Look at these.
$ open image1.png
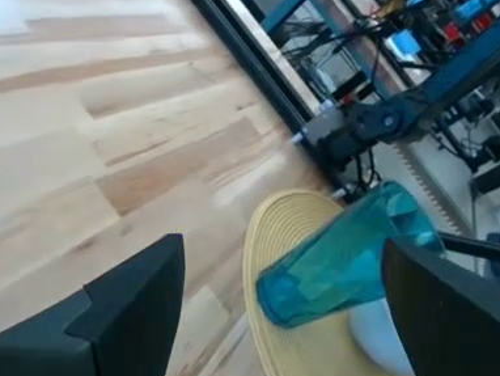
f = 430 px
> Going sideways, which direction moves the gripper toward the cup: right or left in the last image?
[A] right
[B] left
[A]
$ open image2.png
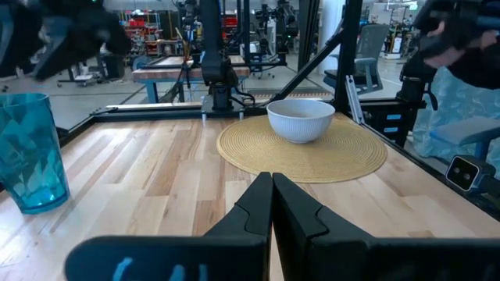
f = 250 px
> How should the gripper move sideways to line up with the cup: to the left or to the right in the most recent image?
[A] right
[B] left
[B]
